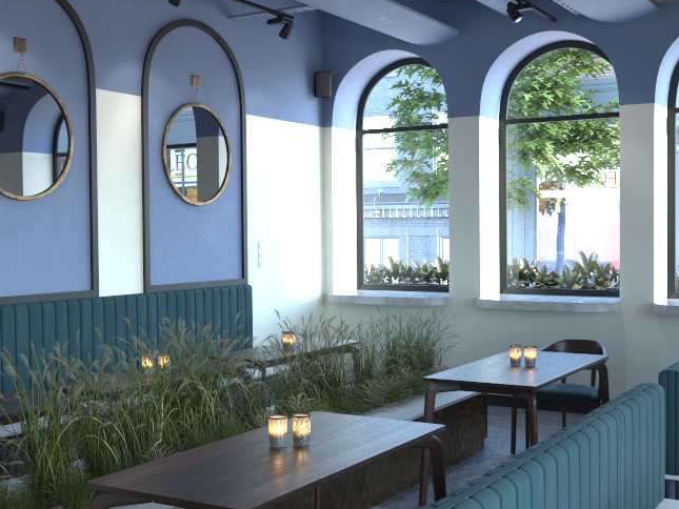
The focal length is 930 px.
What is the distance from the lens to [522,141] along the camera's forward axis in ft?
29.2

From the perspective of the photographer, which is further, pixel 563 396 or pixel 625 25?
pixel 625 25

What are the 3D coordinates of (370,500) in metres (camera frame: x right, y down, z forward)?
(0.18, 1.43, 5.43)

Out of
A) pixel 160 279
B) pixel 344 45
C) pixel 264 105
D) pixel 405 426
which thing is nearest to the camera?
pixel 405 426

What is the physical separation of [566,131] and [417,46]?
1636mm

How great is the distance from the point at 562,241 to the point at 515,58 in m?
1.78

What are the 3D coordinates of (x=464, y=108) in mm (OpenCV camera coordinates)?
(1169, -1359, 8669)

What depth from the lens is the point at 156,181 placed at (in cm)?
745

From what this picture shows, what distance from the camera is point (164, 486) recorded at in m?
3.20

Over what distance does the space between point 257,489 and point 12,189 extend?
3.86 meters

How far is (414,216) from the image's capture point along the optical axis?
31.3ft

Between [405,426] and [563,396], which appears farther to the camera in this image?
[563,396]

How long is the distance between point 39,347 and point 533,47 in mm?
5169

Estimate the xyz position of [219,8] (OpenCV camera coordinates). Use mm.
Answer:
(-1033, -2122, 8101)

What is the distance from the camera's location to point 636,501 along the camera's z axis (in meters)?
3.56

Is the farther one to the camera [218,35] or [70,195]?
[218,35]

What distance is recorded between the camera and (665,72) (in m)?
7.93

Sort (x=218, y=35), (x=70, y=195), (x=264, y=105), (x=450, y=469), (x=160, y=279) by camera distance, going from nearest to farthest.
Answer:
(x=450, y=469), (x=70, y=195), (x=160, y=279), (x=218, y=35), (x=264, y=105)

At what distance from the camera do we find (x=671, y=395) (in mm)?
4359

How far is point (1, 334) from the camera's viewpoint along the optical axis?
6.13 metres

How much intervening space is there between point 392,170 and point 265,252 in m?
1.78

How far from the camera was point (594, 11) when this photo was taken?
7.48 metres

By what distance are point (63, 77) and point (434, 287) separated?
431 centimetres
